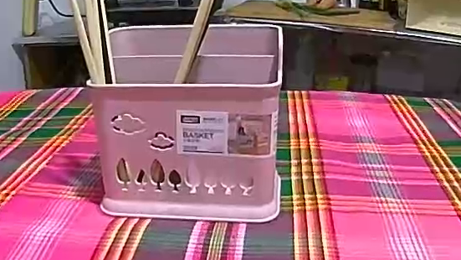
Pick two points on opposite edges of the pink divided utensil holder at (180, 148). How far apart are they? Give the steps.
Physical span ≈ 13.8 cm
Edges: (95, 120), (278, 123)
Span in pixels = sqrt((278 - 95)^2 + (123 - 120)^2) = 183 px
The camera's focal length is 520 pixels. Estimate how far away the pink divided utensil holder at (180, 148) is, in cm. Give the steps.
Distance = focal length * physical span / span in pixels = 520 * 13.8 / 183 = 39.2 cm
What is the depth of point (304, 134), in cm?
56.6
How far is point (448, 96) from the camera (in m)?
1.48
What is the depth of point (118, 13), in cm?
138.3
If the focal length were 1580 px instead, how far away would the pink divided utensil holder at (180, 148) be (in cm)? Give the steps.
Distance = focal length * physical span / span in pixels = 1580 * 13.8 / 183 = 119.1 cm
